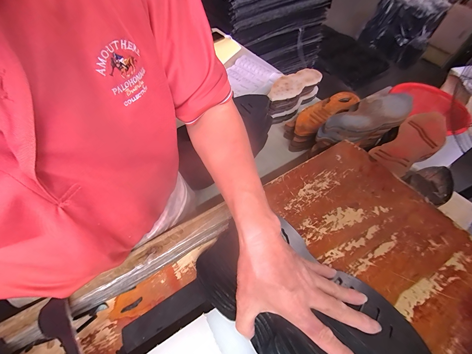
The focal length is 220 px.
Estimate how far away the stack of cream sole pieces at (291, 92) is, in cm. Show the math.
Endpoints: (269, 115), (319, 71)
Actual size ~ 24.3 cm
Size in pixels = sqrt((319 - 269)**2 + (115 - 71)**2) = 67 px
Distance from the camera = focal length * actual size / size in pixels = 220 * 24.3 / 67 = 79.8 cm
